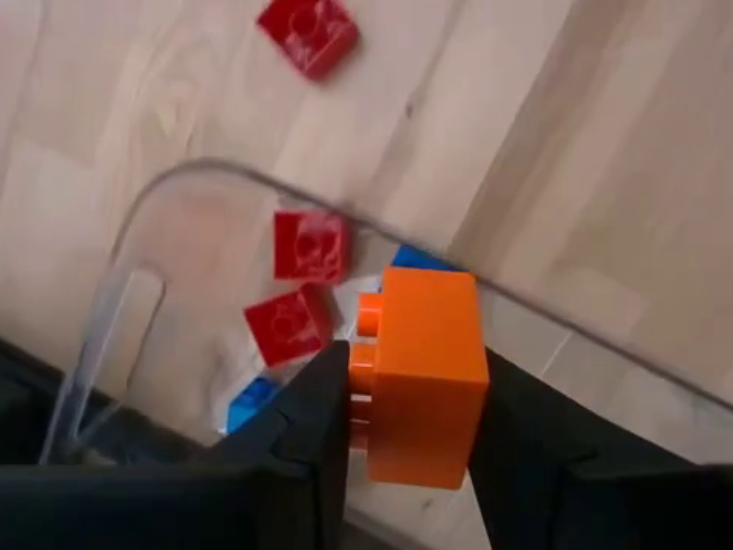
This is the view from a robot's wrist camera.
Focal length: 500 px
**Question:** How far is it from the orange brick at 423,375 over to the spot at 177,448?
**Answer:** 9 in

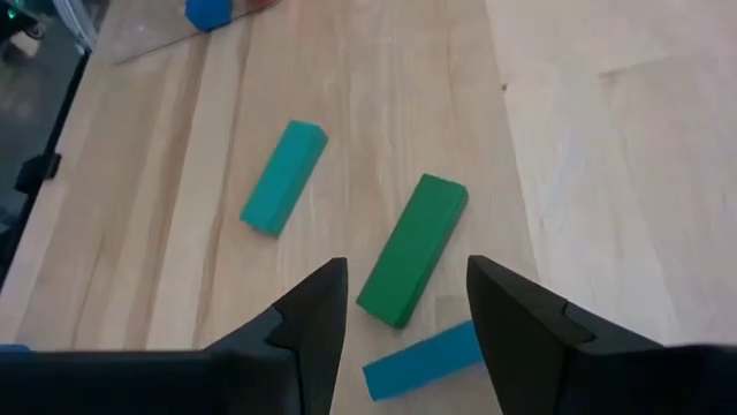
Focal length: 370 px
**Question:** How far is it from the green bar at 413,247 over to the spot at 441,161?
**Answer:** 2 in

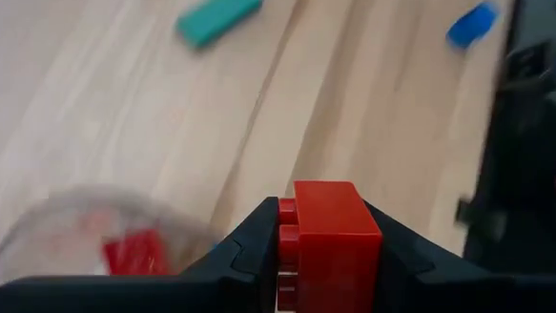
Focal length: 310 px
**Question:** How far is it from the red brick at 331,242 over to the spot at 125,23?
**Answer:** 9 in

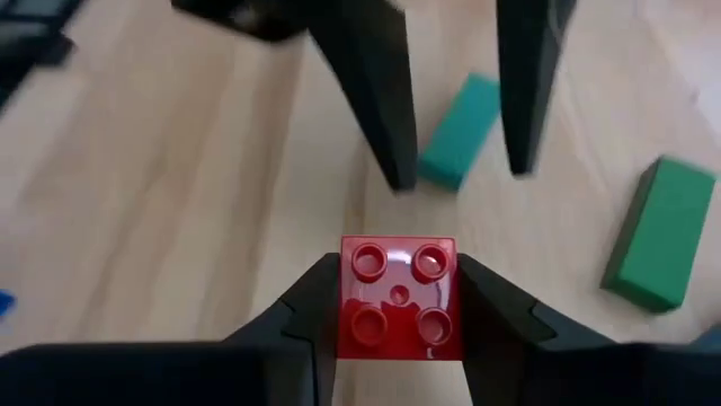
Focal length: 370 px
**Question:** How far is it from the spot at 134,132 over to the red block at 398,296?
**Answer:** 8 in

